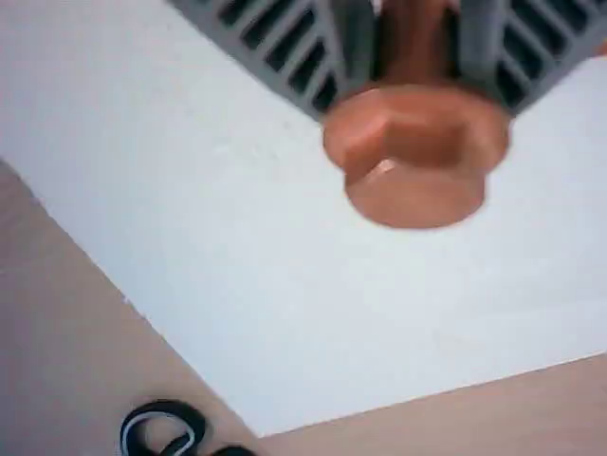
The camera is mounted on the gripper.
- From the spot at pixel x=323, y=207, how far is the spot at pixel x=358, y=433? (in cm) Just the number.
= 14.4
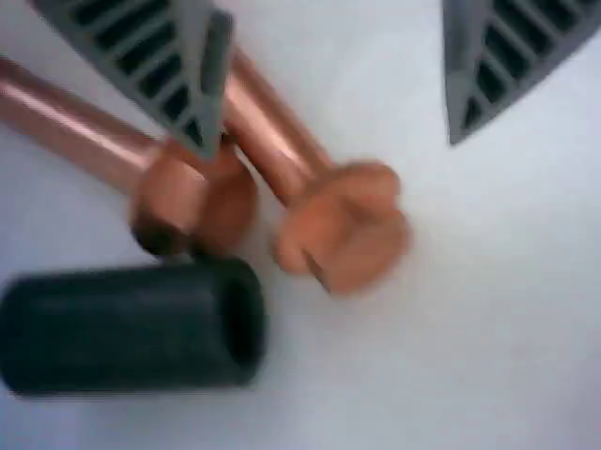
- From the spot at pixel x=75, y=241, how far is the spot at pixel x=316, y=332? (in cm) Just the number.
= 9.3
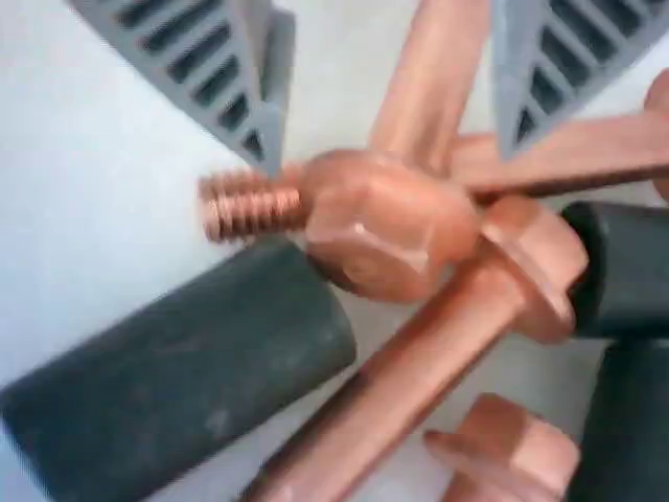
- From the spot at pixel x=146, y=234, how far is the spot at pixel x=569, y=427? (in cm) Just the number.
= 14.8
